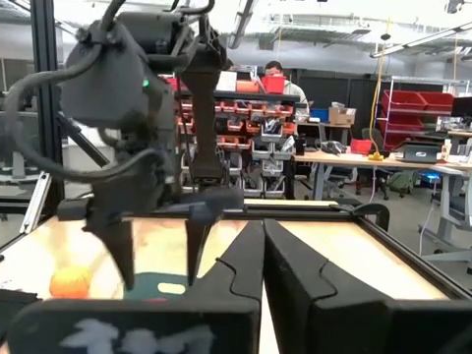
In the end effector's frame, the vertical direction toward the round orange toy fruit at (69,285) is down.
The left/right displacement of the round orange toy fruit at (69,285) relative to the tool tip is 22.2 centimetres left.
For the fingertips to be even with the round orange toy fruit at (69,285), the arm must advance 24.3 centimetres.
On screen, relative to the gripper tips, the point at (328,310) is lower.
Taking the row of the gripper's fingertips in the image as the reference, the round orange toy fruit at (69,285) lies below it.
